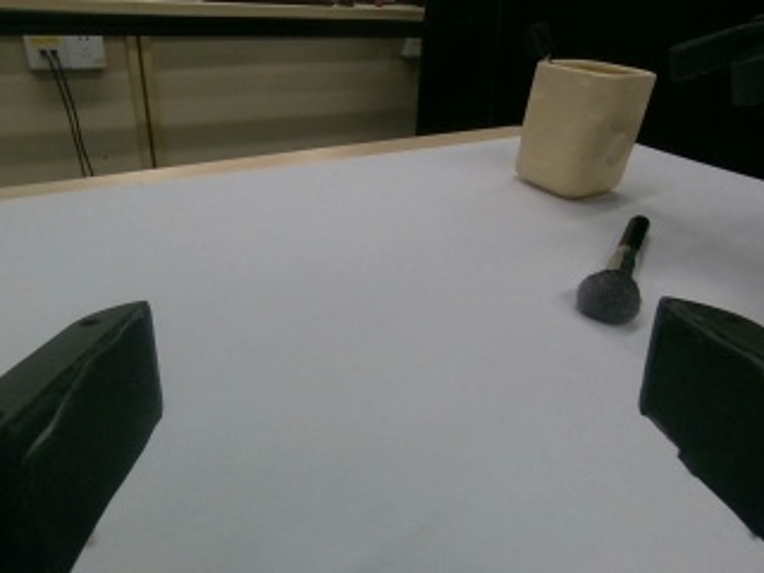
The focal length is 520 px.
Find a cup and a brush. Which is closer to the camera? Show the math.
Cup: at (581, 127), depth ≈ 43.7 cm
Brush: at (612, 280), depth ≈ 29.6 cm
Comparison: 29.6 < 43.7
Closer: brush
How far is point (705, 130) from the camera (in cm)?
95.2
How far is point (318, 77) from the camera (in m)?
1.673
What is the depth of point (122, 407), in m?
0.081
